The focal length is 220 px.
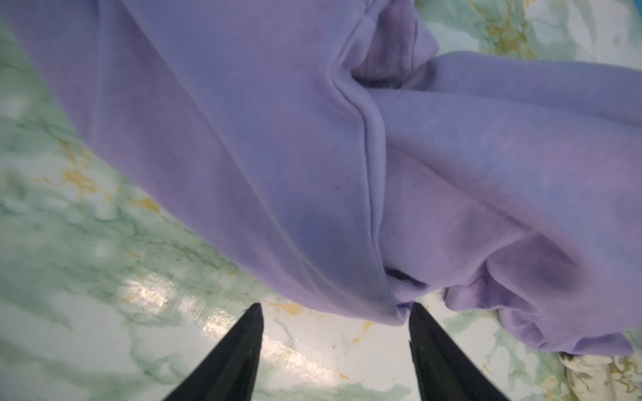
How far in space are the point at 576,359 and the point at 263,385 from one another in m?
0.251

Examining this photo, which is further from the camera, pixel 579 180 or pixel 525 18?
pixel 525 18

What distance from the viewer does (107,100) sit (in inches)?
3.59

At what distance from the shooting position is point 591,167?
0.250 ft

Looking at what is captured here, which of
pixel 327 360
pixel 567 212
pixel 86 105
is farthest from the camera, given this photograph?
pixel 327 360

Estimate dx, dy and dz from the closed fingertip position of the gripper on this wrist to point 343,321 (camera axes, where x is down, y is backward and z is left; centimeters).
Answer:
(3.3, -5.6, -0.8)

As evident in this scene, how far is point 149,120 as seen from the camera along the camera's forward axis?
0.091 metres

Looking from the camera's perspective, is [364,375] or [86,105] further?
[364,375]

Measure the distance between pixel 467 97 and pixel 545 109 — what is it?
1.09 inches

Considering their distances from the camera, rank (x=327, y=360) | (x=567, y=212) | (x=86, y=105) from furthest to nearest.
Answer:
(x=327, y=360) > (x=86, y=105) > (x=567, y=212)

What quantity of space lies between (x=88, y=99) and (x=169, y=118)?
0.126ft

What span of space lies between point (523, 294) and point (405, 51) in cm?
11.1

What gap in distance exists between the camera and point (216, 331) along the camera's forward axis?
129 mm

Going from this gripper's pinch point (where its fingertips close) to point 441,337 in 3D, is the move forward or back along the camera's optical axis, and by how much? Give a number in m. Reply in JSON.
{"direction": "back", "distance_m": 0.021}

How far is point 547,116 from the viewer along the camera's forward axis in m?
0.078

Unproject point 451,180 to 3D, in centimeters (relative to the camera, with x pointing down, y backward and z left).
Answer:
(-0.2, -8.2, -4.3)

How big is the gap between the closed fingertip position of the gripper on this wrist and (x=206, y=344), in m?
0.086

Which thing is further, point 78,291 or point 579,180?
point 78,291

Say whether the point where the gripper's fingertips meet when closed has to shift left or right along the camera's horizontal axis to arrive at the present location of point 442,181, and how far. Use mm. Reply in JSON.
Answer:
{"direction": "right", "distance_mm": 41}

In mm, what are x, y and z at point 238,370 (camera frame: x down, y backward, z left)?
(56, -74, 31)

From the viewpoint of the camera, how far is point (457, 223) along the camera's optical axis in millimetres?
88

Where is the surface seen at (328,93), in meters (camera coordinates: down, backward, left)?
(-0.029, -0.075, 0.002)

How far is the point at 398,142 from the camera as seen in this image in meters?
0.080

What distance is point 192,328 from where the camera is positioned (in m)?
0.126

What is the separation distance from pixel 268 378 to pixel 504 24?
0.277 meters

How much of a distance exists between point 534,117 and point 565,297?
66mm

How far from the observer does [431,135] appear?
77 mm
